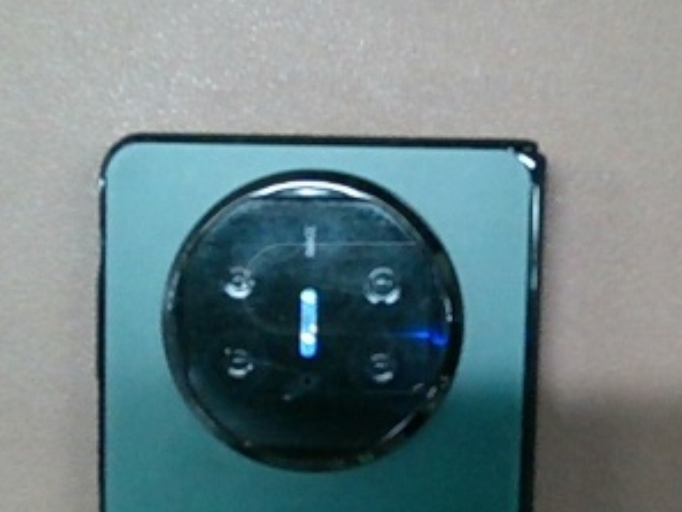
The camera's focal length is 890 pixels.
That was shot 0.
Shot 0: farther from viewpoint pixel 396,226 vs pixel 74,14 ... Pixel 74,14
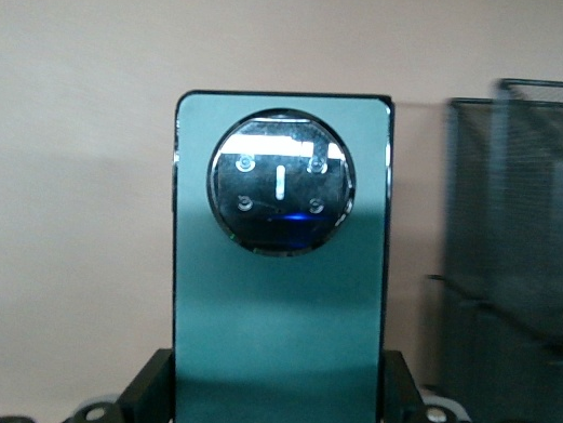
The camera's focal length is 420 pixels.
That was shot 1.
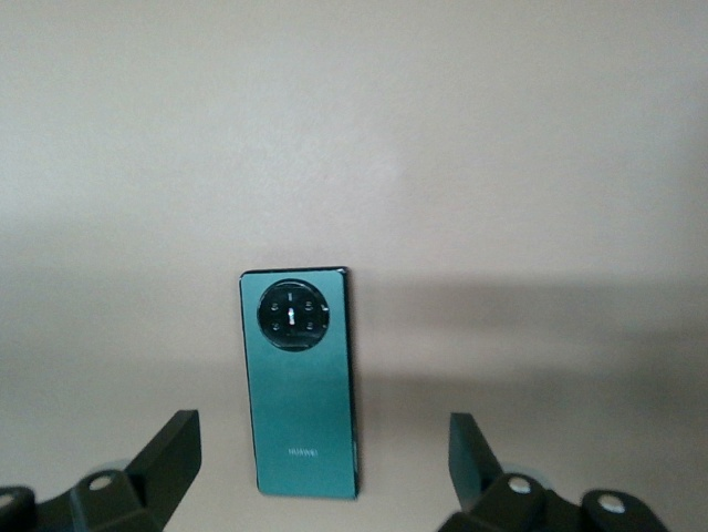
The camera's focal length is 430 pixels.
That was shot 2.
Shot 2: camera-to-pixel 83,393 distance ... 32 cm
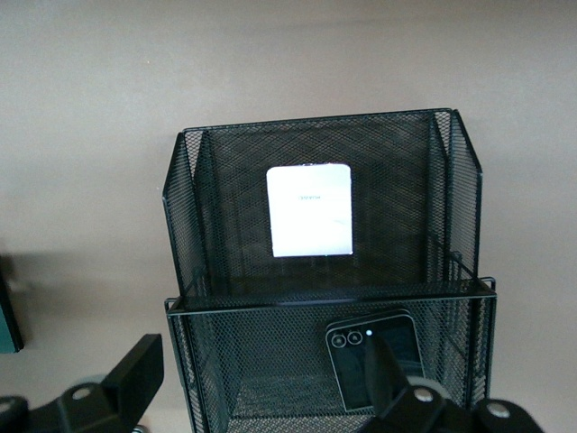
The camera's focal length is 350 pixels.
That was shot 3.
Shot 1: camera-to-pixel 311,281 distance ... 14 cm
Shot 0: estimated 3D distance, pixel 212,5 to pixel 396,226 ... 5 cm
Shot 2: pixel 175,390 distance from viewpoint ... 31 cm
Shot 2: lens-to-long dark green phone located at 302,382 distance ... 28 cm
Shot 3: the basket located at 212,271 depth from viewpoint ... 37 cm
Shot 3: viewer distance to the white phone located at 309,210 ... 31 cm
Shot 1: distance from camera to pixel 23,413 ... 30 cm
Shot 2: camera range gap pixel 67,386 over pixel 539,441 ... 5 cm
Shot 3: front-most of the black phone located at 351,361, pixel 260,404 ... The black phone located at 351,361
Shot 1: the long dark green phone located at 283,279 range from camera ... 14 cm
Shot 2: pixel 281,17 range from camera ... 27 cm
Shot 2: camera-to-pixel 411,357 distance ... 28 cm
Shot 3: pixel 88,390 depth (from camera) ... 11 cm
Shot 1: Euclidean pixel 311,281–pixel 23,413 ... 28 cm
